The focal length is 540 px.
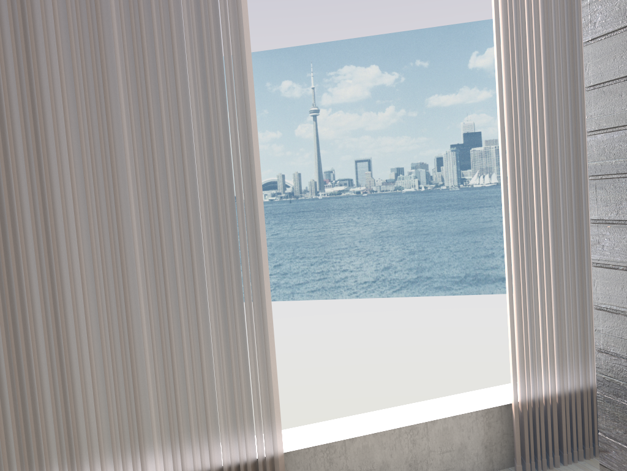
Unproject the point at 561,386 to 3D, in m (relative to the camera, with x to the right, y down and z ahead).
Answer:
(0.98, 0.59, 2.14)

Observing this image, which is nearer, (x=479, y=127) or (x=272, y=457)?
(x=272, y=457)

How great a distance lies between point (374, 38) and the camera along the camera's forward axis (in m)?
30.1

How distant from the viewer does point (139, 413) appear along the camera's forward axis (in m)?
1.66

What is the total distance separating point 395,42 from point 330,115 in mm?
5303

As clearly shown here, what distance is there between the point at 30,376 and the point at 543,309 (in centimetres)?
180

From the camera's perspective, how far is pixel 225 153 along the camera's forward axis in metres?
1.72

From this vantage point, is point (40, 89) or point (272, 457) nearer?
point (40, 89)

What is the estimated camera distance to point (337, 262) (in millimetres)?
31618

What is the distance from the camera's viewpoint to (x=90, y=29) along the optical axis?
1576mm

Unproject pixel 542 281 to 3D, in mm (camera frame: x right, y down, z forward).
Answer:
(883, 179, 2098)

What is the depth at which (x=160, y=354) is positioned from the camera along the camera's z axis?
5.57 ft

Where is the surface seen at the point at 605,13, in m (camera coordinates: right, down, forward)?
(0.79, -0.60, 1.46)

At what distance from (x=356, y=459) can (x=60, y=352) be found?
1.08m

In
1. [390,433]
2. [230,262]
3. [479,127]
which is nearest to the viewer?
[230,262]

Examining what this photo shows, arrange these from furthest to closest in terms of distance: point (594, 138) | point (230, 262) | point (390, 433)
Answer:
point (390, 433), point (230, 262), point (594, 138)

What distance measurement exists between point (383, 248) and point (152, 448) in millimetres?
29577

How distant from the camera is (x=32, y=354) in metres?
1.59

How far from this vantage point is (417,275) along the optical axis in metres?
30.7

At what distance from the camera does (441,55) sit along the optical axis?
96.4 ft

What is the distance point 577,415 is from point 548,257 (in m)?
0.66

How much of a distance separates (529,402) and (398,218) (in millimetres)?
28841

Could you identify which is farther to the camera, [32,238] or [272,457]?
[272,457]
